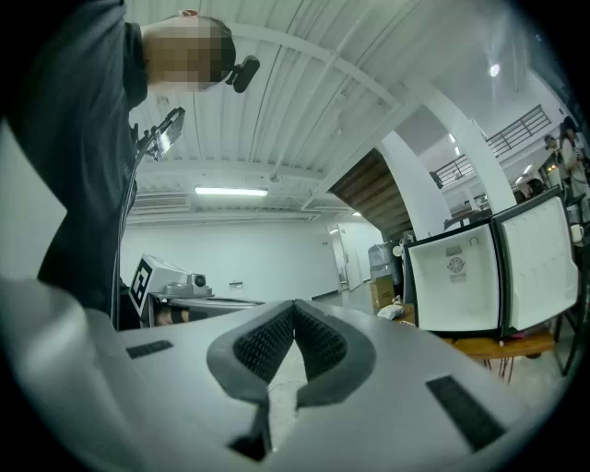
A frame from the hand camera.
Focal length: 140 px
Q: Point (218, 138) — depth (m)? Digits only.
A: 1.500
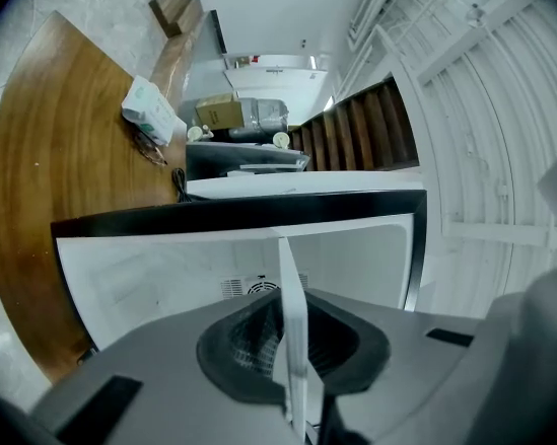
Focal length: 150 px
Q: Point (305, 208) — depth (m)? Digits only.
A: 0.106
